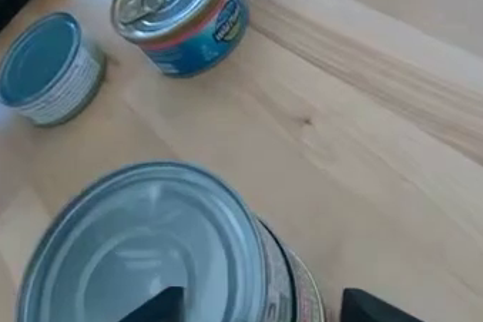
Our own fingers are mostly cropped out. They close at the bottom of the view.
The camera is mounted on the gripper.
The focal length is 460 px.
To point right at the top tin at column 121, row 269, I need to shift 38 mm left and 1 mm up.
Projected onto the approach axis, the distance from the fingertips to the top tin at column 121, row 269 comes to 20 mm.
